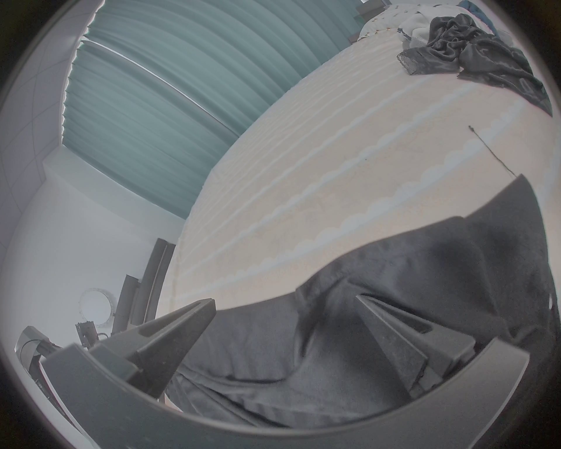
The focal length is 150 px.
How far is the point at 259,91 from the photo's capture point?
3.394 ft

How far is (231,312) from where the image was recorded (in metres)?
0.19

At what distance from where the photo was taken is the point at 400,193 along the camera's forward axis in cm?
11.3

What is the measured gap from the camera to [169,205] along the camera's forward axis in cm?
199.6

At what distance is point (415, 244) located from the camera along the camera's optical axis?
84mm

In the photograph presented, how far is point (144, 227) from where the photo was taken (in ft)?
5.61

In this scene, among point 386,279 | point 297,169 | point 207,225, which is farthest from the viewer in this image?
point 207,225

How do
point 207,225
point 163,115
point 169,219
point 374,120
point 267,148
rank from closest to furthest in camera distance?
1. point 374,120
2. point 267,148
3. point 207,225
4. point 163,115
5. point 169,219

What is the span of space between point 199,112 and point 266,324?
5.524ft

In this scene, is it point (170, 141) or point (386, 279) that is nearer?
point (386, 279)

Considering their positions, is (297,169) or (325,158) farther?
(297,169)

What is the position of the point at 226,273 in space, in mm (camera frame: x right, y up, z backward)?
(-95, -86, -253)

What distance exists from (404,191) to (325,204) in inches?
3.32

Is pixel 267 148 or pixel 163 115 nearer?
pixel 267 148

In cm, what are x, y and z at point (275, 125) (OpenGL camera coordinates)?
(-1.6, 36.1, -49.3)

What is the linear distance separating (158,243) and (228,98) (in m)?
2.03

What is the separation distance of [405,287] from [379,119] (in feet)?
0.72

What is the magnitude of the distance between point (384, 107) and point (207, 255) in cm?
46.7

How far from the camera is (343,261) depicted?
0.12m

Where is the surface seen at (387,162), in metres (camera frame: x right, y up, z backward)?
(0.115, 0.066, -0.134)

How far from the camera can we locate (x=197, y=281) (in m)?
0.34

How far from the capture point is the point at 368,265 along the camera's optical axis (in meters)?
0.10

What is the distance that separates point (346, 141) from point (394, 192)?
0.12 m
